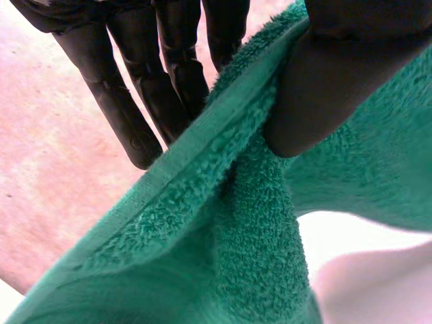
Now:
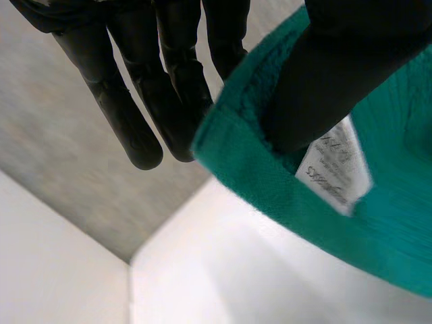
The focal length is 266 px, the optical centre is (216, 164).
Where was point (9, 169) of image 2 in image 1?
[15, 278]
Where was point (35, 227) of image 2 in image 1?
out of view
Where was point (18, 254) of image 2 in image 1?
out of view
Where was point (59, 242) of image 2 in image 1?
out of view
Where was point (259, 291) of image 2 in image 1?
out of view
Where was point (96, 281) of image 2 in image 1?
out of view
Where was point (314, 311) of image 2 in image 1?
out of view
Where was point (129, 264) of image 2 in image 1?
out of view
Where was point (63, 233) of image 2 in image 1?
out of view
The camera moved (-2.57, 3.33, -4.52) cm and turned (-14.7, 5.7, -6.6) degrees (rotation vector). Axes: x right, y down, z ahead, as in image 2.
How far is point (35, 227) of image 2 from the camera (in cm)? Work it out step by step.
Match in image 1: out of view, so can't triangulate
Estimated depth ≈ 50.6 cm
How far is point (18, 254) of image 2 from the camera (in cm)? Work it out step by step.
Match in image 1: out of view, so can't triangulate
Estimated depth ≈ 42.7 cm
